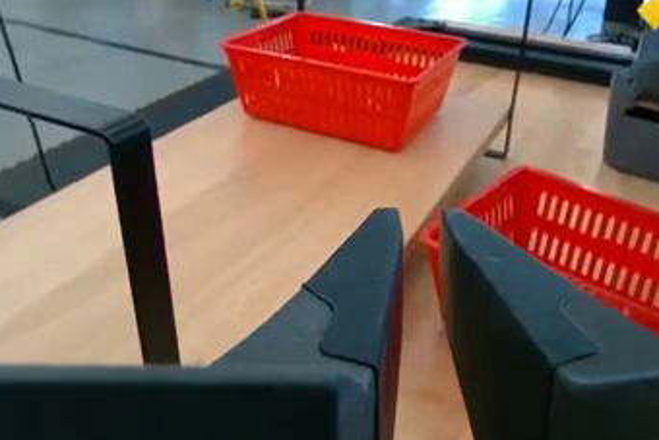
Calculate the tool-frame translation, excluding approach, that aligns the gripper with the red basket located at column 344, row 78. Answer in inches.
It's 0.9 inches left and 2.0 inches down.
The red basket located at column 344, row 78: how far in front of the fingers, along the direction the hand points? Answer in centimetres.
Approx. 31.0 centimetres.
